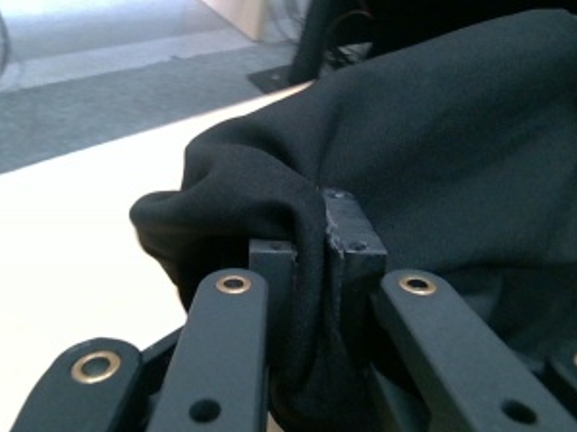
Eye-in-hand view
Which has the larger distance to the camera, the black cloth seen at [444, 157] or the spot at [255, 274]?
the black cloth seen at [444, 157]
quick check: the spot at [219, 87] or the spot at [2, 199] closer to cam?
the spot at [2, 199]
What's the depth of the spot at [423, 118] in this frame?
roughly 14.9 centimeters
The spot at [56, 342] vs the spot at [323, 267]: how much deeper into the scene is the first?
roughly 11.4 centimeters
